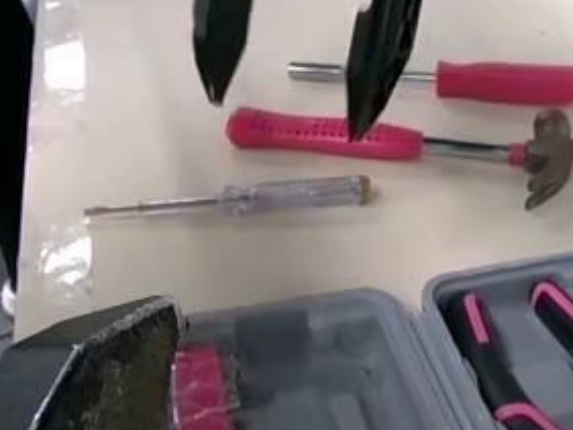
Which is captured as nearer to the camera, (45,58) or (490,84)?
(490,84)

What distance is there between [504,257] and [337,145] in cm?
11.2

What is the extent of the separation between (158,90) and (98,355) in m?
0.411

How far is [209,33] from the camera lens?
1.165 ft

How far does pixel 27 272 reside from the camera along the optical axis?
348 millimetres

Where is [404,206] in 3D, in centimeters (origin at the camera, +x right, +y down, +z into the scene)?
(5.5, -0.4, 36.9)

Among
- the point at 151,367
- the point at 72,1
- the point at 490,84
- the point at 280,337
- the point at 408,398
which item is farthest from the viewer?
the point at 72,1

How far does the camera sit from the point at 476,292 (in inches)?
11.66

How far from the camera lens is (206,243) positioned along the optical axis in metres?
0.354

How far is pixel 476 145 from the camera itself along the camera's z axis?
1.296 ft

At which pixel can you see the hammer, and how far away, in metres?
(294,125), 0.415 metres

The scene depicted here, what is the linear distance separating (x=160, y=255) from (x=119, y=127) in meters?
0.118

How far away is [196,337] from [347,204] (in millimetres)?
112

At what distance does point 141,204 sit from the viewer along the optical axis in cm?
37.6

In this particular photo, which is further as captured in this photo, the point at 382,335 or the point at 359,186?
the point at 359,186

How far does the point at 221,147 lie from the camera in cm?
42.2

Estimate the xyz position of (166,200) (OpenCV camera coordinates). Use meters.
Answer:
(-0.055, -0.007, 0.377)

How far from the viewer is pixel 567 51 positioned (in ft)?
1.637
